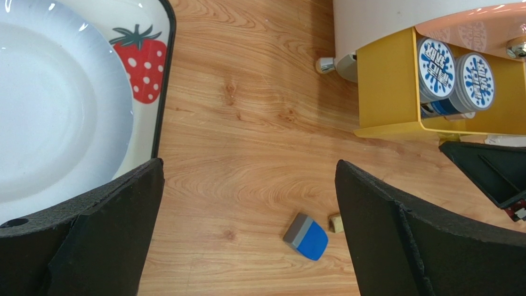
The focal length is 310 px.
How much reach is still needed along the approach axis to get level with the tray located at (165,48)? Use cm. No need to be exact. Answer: 20
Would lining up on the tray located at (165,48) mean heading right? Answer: No
